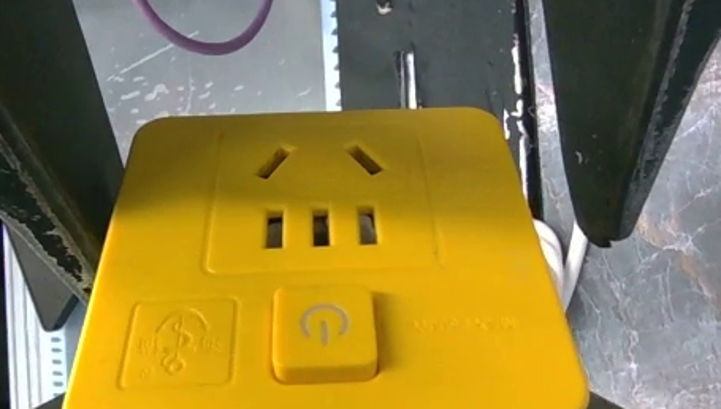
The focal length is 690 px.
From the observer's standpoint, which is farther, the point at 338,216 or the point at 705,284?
the point at 705,284

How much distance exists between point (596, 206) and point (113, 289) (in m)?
0.08

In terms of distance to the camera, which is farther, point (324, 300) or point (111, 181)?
point (111, 181)

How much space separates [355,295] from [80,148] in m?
0.05

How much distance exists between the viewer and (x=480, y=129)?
0.360 feet

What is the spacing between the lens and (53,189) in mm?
90

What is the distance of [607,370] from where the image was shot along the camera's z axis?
1.032 ft

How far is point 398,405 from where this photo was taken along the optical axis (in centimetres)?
7.4

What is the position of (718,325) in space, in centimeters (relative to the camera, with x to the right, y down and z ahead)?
(15.0, 5.1, 28.7)

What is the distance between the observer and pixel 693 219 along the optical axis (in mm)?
297

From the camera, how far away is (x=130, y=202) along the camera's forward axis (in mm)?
97

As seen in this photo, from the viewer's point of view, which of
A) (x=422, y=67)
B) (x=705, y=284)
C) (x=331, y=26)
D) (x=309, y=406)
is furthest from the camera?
(x=331, y=26)

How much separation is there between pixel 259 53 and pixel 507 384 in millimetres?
419

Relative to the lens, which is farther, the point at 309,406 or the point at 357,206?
the point at 357,206

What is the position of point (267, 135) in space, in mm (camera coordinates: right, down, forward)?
(-15, -11, 108)

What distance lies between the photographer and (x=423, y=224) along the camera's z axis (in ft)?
0.31

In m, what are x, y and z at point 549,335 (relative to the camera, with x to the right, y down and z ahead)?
(0.022, 0.016, 0.081)

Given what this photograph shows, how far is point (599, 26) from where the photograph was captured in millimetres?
108

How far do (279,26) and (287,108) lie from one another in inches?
2.18

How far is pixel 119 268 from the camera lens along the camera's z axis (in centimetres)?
8.7

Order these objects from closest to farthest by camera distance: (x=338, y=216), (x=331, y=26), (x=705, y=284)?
(x=338, y=216), (x=705, y=284), (x=331, y=26)

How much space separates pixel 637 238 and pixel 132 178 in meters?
0.26

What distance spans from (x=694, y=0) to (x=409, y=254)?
4.8cm
